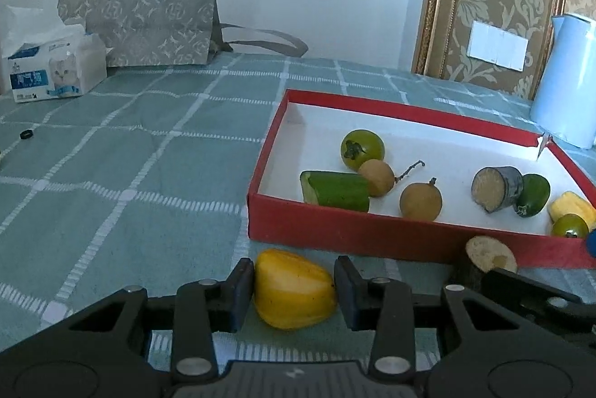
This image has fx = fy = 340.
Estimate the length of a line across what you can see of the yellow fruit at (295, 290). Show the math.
Real size ~ 3.3 cm
Endpoints: (294, 330), (296, 254)
Apparent size = sqrt((296 - 294)**2 + (330 - 254)**2) = 76 px
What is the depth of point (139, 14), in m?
0.449
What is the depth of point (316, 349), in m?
0.141
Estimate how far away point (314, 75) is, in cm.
51.1
